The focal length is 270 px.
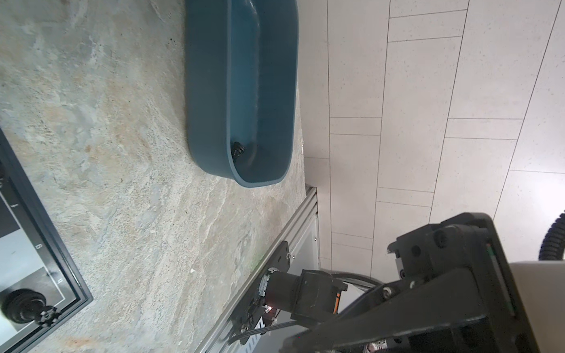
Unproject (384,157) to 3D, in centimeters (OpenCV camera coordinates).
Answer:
(24.6, -3.9, 64.4)

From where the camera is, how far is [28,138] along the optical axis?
0.196 metres

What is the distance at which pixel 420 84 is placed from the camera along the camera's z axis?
55.9 cm

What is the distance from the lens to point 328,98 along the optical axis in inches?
25.54

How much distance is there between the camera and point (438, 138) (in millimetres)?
579

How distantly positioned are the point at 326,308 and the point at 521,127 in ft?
1.638

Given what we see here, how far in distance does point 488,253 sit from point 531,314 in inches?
1.06

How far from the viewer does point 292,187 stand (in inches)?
23.64

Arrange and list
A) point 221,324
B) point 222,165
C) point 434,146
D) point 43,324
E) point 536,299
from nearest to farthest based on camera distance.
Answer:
point 536,299, point 43,324, point 222,165, point 221,324, point 434,146

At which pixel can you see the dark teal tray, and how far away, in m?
(206, 75), 0.291 m

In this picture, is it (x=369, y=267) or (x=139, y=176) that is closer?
(x=139, y=176)

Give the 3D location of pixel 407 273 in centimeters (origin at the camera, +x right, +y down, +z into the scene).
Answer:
(7.2, 5.2, 14.6)

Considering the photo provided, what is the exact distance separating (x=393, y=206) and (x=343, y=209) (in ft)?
0.445

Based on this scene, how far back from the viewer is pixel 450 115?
55.4 cm

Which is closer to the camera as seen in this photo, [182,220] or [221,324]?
[182,220]

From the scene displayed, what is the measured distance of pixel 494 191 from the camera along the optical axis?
0.568 m

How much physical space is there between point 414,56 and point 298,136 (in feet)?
0.898

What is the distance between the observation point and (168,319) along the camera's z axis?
30.6cm
